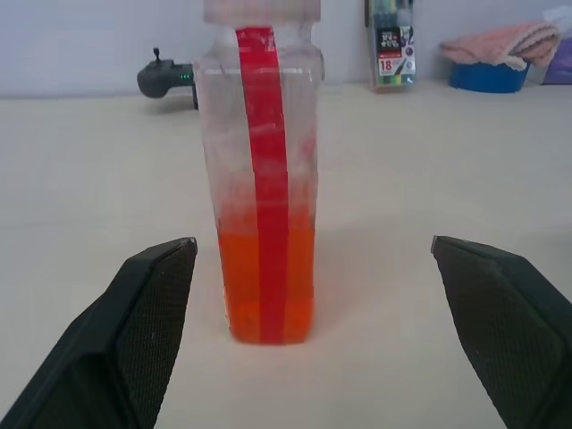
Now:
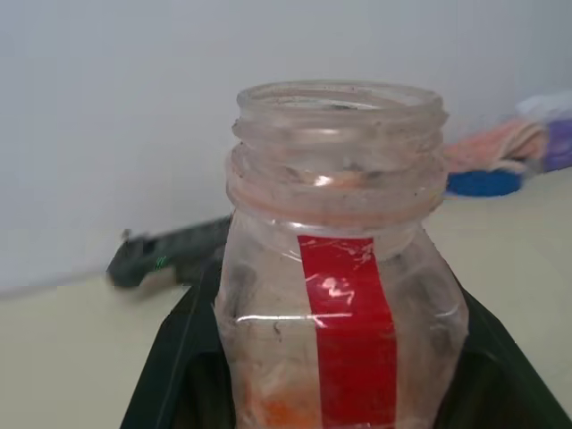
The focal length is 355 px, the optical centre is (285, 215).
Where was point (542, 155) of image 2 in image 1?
[548, 63]
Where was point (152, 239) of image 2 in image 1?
[178, 64]
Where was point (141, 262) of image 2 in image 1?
[169, 74]
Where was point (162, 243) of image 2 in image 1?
[186, 66]
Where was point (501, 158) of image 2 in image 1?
[510, 54]
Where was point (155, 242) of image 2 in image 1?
[180, 65]
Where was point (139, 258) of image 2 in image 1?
[168, 71]
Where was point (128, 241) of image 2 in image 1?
[158, 59]
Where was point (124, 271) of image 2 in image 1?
[154, 75]
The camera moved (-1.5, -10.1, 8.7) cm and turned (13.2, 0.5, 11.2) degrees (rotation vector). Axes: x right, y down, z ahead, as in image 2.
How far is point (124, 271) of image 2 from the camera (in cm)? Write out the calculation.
Match in image 1: (154, 75)
Lens distortion: small
Without the rotation = (154, 75) rotated by (-13.2, -0.5, -11.2) degrees = (142, 189)
Disparity in y = 189 - 271 = -82 px
Pixels from centre = 189 - 215 = -26 px
Depth = (focal length * move down - pixels from centre * move ahead) / disparity = (355 * (-10.1) - (-26) * 8.7) / (-82) = (-3585.5 - (-226.2)) / (-82) = -3359.3 / (-82) = 41.0 cm
